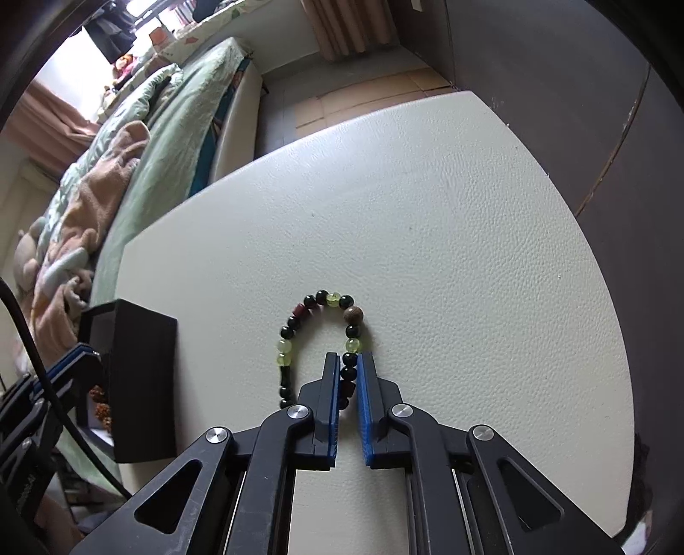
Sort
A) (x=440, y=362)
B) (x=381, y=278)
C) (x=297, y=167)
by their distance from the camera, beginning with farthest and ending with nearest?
(x=297, y=167) > (x=381, y=278) > (x=440, y=362)

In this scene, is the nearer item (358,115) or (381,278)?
(381,278)

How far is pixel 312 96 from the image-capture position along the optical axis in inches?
38.76

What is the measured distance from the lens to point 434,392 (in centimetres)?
11.4

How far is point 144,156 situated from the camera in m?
0.365

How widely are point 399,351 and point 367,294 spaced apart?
0.114ft

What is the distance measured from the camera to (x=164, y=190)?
35.6cm

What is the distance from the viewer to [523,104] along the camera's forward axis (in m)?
0.430

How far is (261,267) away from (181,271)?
0.301ft

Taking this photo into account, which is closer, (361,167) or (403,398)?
(403,398)

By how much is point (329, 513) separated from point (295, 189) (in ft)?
0.694

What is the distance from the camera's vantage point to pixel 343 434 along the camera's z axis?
0.121 m

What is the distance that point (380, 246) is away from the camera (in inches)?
5.72

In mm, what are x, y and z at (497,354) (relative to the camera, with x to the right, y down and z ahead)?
(72, 29, 109)

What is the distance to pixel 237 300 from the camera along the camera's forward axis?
0.167 m

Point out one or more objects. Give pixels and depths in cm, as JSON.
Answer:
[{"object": "box", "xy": [141, 375], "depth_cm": 13.7}, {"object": "white table", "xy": [428, 235], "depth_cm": 13.8}]

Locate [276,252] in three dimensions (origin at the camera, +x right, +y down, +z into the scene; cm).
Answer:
(-4.6, -2.7, 16.8)

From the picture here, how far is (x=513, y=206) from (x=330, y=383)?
0.136 m
